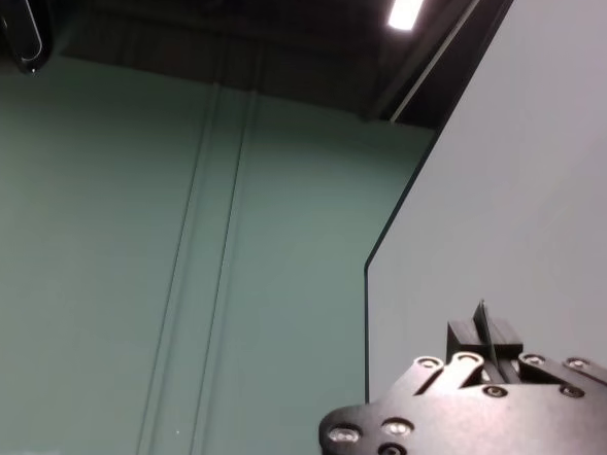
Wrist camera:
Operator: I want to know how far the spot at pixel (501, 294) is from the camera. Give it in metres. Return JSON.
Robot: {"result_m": 0.569}
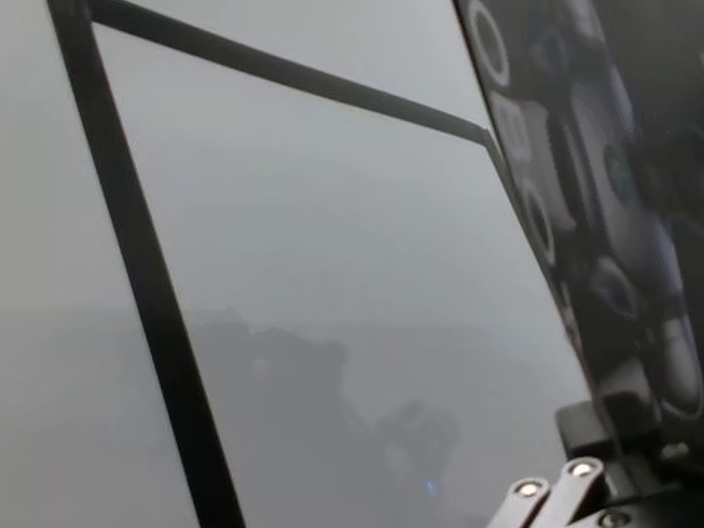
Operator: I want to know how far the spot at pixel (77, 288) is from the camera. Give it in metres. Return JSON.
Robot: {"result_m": 0.250}
